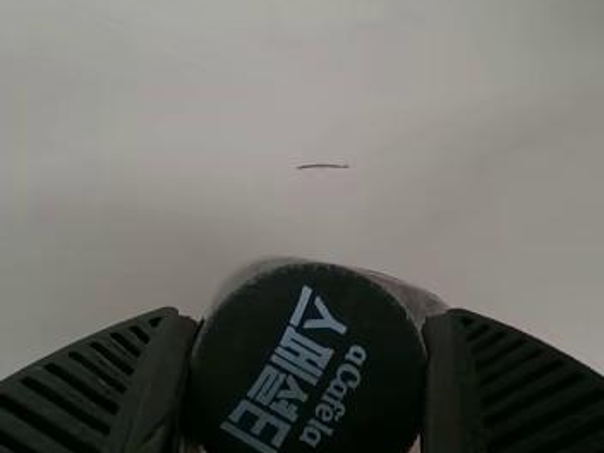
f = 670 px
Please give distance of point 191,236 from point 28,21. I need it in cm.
The Euclidean distance from point 191,236 to point 28,21 measures 13.9 cm.
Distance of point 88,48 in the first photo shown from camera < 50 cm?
Yes
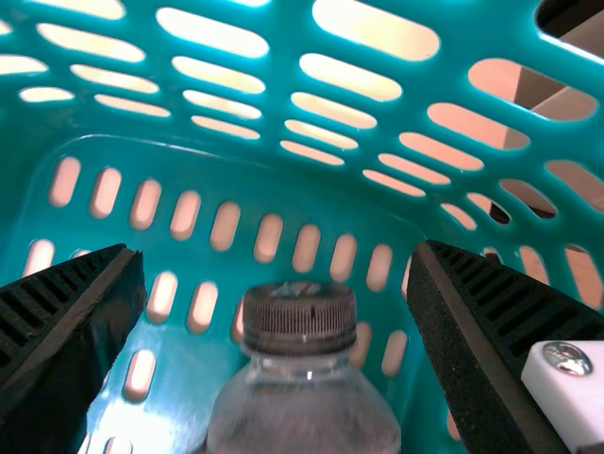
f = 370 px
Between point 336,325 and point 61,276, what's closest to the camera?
Of point 336,325 and point 61,276, the camera is closer to point 61,276.
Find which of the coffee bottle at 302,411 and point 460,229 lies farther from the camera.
Of the coffee bottle at 302,411 and point 460,229, the camera is farther from point 460,229.
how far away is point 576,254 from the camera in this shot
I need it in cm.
Point 576,254 lies at roughly 10.9 cm from the camera.
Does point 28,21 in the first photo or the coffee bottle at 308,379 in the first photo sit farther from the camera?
Between the coffee bottle at 308,379 in the first photo and point 28,21 in the first photo, the one that lies farther from the camera is point 28,21 in the first photo.
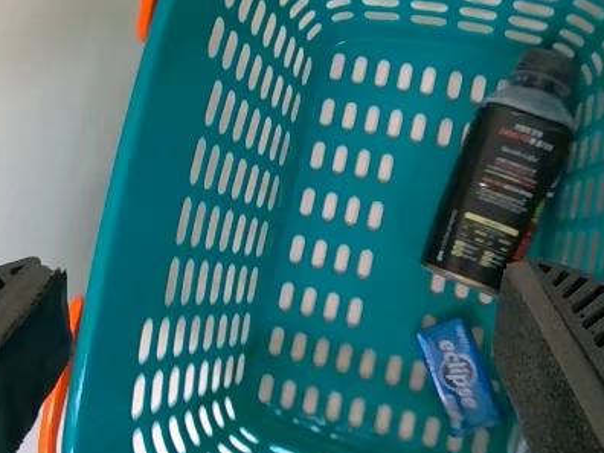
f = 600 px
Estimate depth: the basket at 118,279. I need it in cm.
The basket at 118,279 lies at roughly 28.2 cm from the camera.
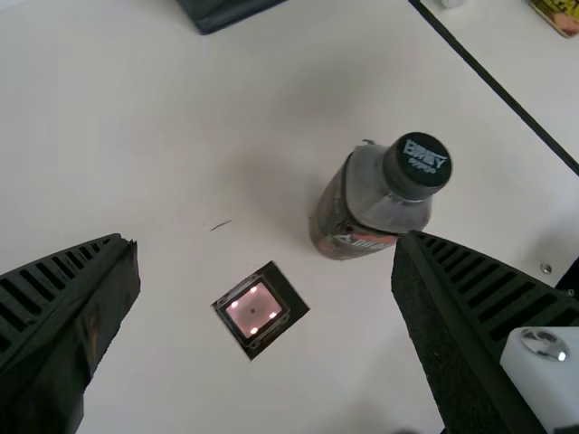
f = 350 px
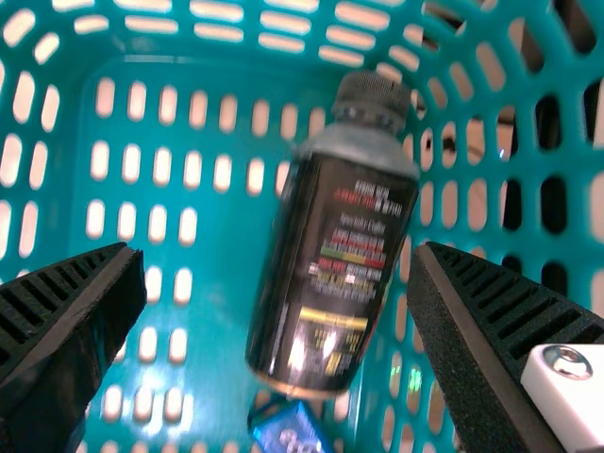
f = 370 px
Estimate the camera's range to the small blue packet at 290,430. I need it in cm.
From the look of it, the small blue packet at 290,430 is 22.1 cm from the camera.
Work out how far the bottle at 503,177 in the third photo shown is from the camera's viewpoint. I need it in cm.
The camera is separated from the bottle at 503,177 in the third photo shown by 37.2 cm.
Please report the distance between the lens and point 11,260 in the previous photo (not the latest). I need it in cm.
The camera sees point 11,260 in the previous photo (not the latest) at a depth of 29.6 cm.
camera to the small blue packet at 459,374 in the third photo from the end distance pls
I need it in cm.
Seen from the camera, the small blue packet at 459,374 in the third photo from the end lies at a depth of 41.0 cm.
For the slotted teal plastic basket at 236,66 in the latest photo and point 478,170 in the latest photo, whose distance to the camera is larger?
Comparing how far the slotted teal plastic basket at 236,66 in the latest photo and point 478,170 in the latest photo are from the camera, the farther is the slotted teal plastic basket at 236,66 in the latest photo.
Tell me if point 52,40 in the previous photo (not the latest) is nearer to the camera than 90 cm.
Yes
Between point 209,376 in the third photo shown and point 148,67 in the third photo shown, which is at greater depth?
When point 209,376 in the third photo shown and point 148,67 in the third photo shown are compared by camera distance, the farther is point 209,376 in the third photo shown.
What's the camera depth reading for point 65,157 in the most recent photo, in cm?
The camera is separated from point 65,157 in the most recent photo by 20.5 cm.
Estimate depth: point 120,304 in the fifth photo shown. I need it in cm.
The camera is separated from point 120,304 in the fifth photo shown by 9.9 cm.
